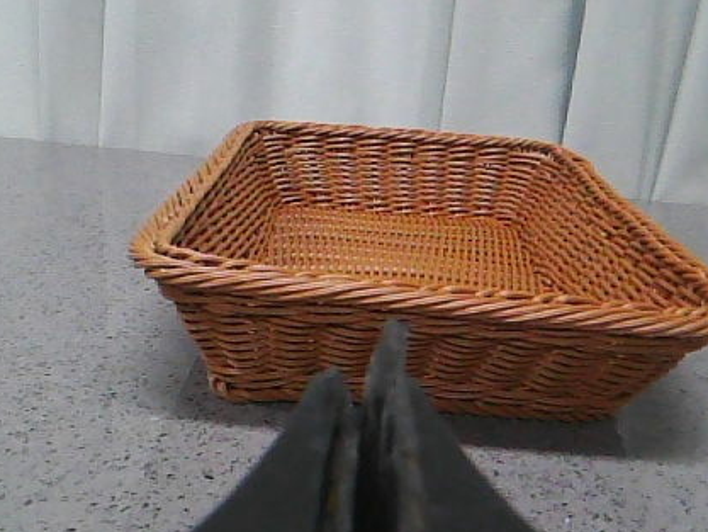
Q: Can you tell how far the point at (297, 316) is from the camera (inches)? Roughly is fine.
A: I'd say 12 in.
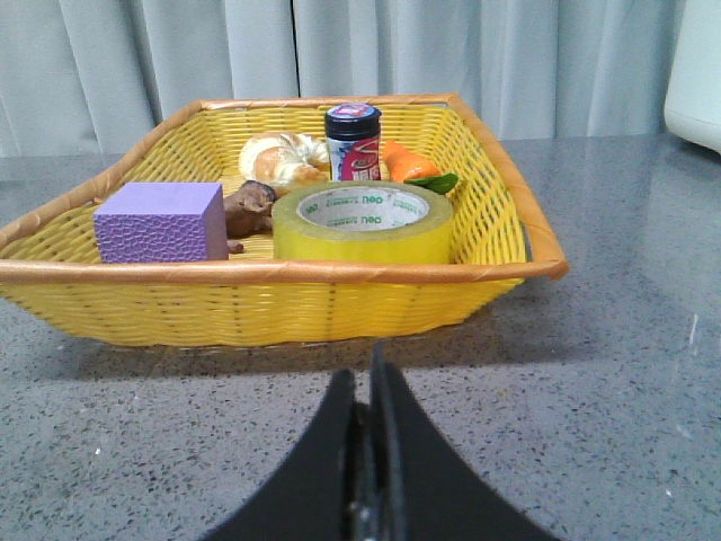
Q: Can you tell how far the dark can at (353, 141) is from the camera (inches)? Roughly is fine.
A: I'd say 18 in.
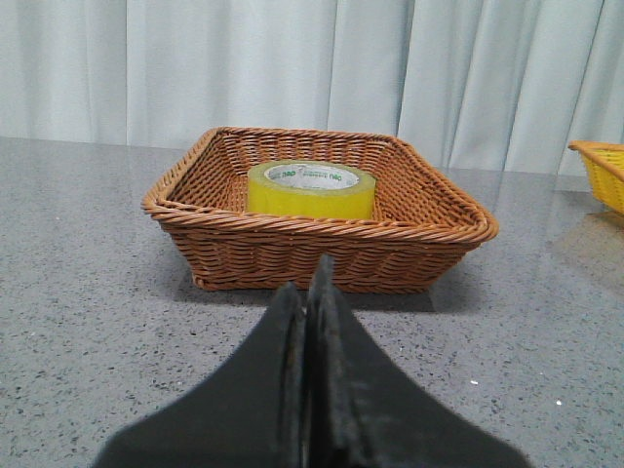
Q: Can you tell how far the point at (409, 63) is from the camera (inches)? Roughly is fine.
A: I'd say 29 in.
